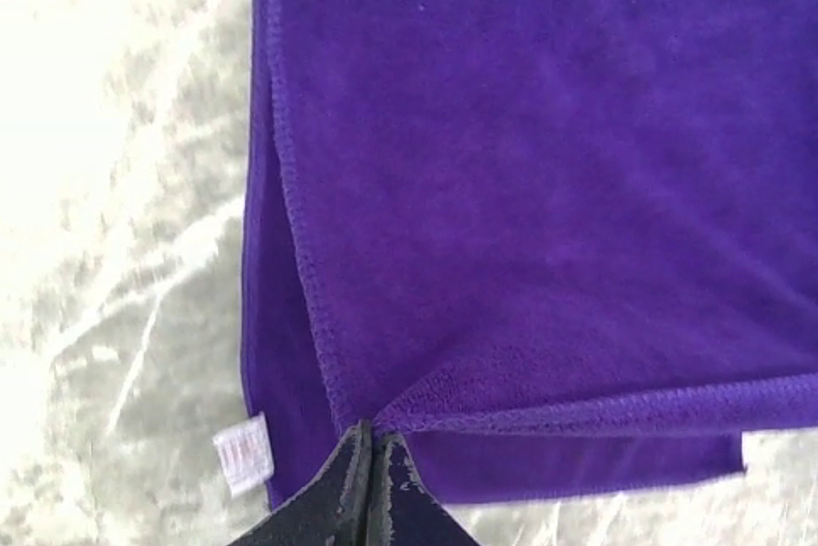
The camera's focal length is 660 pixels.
**Question:** Find the depth of the plain purple terry towel. Round it.
**Answer:** Looks like 0.29 m.

**Question:** Could you tell me the width of the white tag? Round it.
**Answer:** 0.02 m or so.

**Question:** Distance from the white tag at (244, 447) to the plain purple terry towel at (563, 242)? Round it.
**Answer:** Estimated: 0.16 m.

